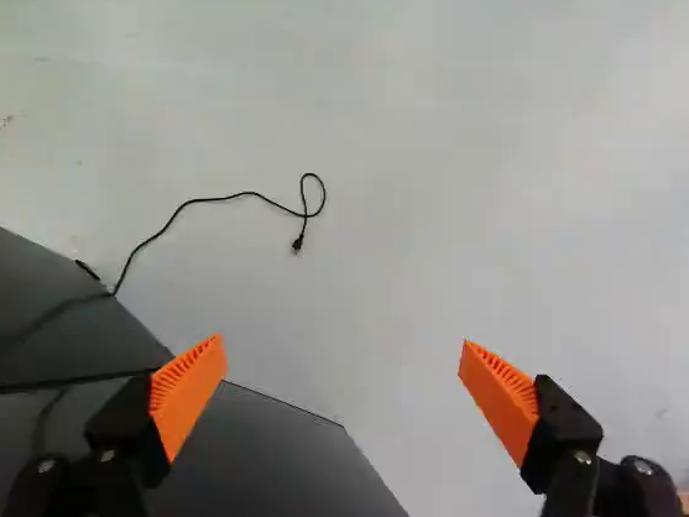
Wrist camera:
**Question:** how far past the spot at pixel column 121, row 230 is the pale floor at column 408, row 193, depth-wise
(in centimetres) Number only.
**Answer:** 22.5

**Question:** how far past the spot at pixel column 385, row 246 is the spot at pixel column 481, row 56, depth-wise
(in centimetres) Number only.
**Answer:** 35.9

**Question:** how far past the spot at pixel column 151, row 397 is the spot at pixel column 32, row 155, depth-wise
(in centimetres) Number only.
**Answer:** 77.4

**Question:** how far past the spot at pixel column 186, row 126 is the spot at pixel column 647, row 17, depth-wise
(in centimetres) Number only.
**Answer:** 75.4

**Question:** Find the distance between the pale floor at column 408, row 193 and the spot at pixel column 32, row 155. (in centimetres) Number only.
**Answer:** 119.4

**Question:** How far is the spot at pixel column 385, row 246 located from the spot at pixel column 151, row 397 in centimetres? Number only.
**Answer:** 93.4

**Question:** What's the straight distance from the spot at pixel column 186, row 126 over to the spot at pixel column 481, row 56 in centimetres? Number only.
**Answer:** 128.6

